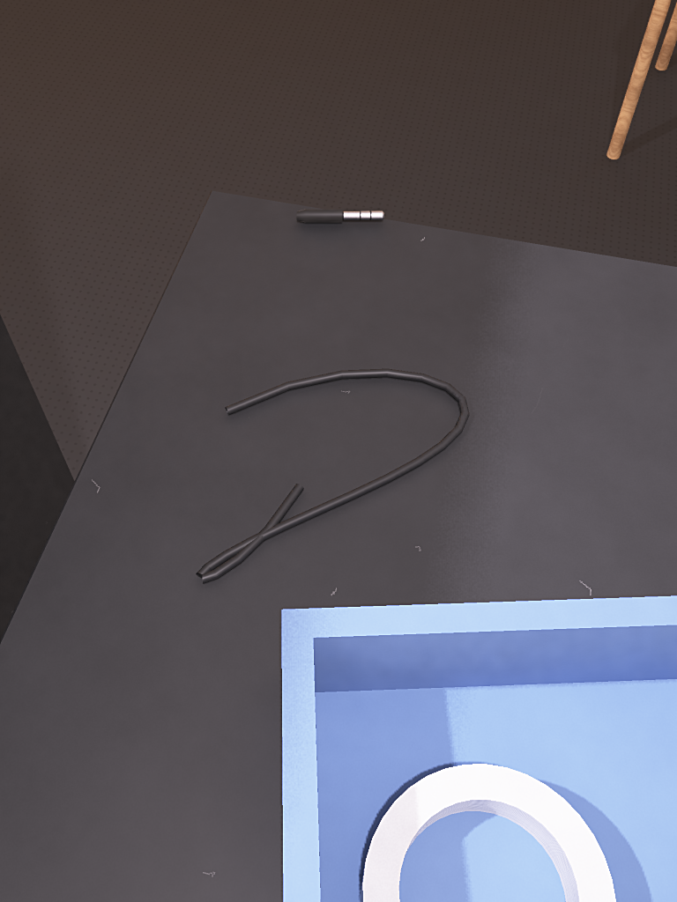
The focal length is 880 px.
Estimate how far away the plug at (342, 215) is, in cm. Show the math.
Physical span: about 6.2 cm
Endpoints: (296, 215), (383, 215)
Apparent span = 383 - 296 = 87 px
Depth = focal length * physical span / apparent span = 880 * 6.2 / 87 = 62.7 cm
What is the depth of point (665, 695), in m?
0.444
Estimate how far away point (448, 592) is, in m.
0.478
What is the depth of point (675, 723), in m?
0.436
